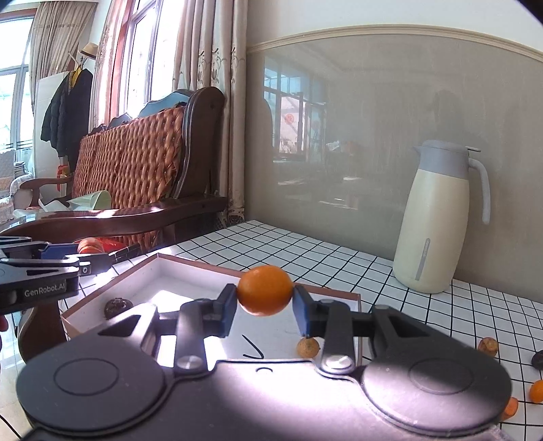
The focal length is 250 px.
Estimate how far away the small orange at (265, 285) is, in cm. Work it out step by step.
Real size ≈ 2.8 cm
Edge pixels: (265, 265), (265, 315)
Size in the image = 315 - 265 = 50 px
Distance = focal length * real size / size in the image = 250 * 2.8 / 50 = 14.0 cm
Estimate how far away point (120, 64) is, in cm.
147.4
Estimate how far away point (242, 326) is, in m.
0.311
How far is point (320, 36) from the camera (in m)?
0.511
